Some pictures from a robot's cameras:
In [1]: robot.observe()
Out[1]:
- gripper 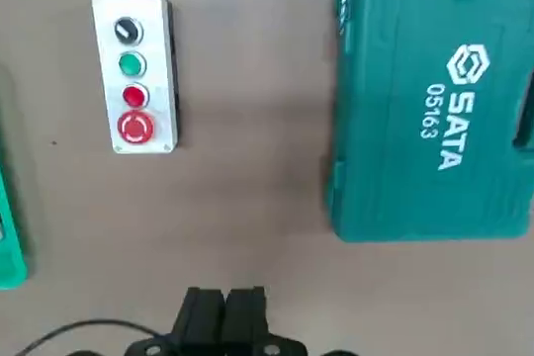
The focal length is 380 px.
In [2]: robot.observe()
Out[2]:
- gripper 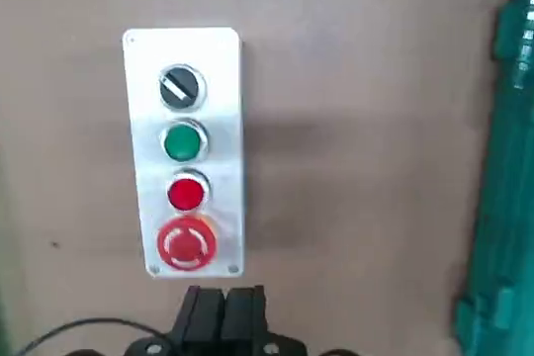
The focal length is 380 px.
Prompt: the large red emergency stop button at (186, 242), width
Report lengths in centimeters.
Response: 3.8

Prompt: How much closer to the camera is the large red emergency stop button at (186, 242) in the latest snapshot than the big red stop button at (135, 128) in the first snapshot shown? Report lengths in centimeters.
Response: 17.3

